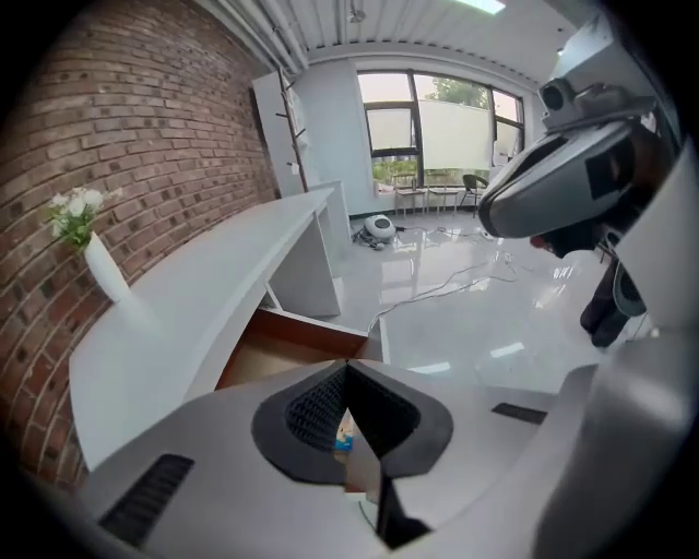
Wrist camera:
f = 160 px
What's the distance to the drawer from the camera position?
33.7 cm
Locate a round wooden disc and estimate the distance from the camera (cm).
Not in view
